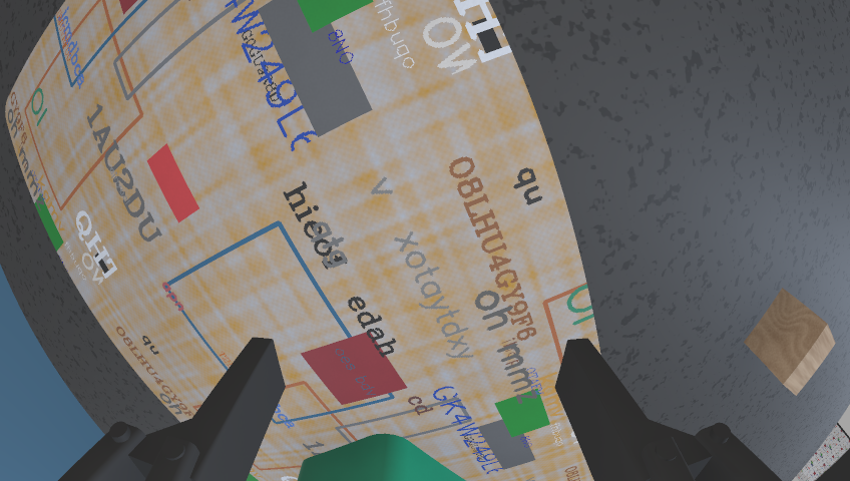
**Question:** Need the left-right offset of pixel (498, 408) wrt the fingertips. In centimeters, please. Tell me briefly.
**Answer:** 3.5 cm to the right, more or less.

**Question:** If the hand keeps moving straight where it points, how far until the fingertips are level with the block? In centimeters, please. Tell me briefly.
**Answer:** About 1.2 cm, forward only.

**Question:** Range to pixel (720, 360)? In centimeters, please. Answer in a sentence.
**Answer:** I'd estimate 14.3 cm.

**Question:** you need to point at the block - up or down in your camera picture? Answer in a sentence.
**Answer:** It's down.

